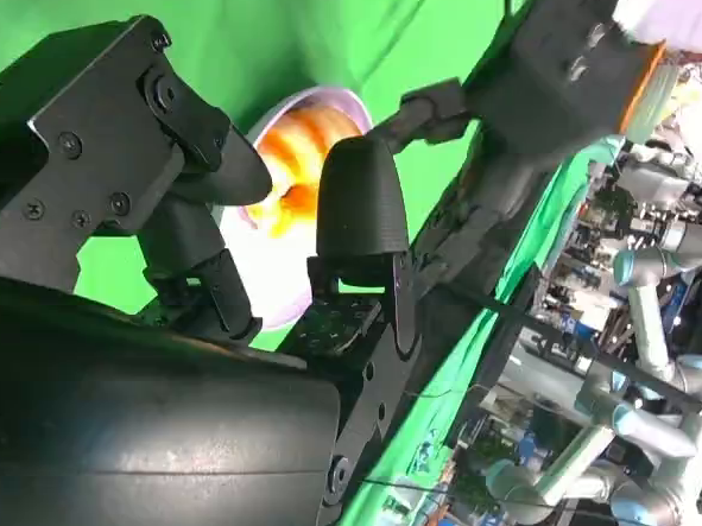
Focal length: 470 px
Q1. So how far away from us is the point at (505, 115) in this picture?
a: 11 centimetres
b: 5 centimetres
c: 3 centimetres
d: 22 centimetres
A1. d

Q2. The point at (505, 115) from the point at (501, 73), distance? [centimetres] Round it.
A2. 2 centimetres.

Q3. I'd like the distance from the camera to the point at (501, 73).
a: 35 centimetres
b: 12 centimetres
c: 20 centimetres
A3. c

